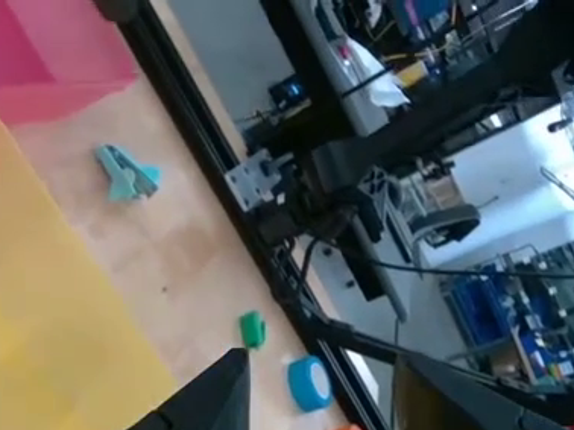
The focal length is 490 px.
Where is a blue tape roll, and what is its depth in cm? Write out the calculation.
Location: (310, 388)
Opposite edges: (301, 358), (317, 409)
Apparent size = √((317 − 301)² + (409 − 358)²) = 53 px
Physical size ≈ 5.9 cm
Depth = focal length × physical size ÷ apparent size = 490 × 5.9 ÷ 53 = 54.5 cm
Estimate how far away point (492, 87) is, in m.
0.461
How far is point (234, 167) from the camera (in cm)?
59.4
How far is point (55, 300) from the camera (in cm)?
26.7
